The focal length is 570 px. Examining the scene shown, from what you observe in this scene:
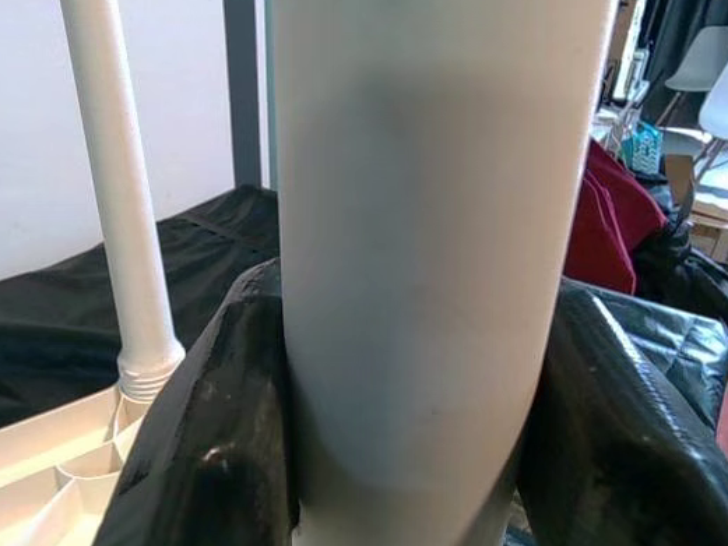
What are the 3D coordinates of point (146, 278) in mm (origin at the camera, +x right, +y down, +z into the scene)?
(-110, 3, 281)

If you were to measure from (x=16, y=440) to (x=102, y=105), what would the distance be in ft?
0.777

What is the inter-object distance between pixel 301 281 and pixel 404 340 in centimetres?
1.3

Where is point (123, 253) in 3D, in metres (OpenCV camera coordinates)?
(-0.118, -0.010, 0.274)

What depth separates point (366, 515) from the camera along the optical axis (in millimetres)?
68

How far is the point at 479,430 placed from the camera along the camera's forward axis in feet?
0.205

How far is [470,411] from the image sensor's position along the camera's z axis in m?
0.061

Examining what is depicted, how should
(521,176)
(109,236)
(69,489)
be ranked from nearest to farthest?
(521,176) → (109,236) → (69,489)

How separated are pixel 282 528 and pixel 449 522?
0.066 ft

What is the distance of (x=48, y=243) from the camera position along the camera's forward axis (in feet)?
2.015

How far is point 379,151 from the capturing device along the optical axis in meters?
0.053

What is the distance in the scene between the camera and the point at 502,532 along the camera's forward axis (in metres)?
0.077

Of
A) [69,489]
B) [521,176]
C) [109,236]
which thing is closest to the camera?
[521,176]

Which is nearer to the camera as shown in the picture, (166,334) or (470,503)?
(470,503)

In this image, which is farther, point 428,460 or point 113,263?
point 113,263

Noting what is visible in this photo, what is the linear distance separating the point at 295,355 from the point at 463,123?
32 millimetres

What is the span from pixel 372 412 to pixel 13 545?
0.338 metres

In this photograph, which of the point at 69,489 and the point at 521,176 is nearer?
the point at 521,176

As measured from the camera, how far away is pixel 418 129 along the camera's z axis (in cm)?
5.2

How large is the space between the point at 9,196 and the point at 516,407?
643 mm

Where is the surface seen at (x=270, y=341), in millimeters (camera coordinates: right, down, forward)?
(-11, 8, 66)

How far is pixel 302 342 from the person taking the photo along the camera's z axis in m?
0.063

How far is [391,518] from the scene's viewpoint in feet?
0.223
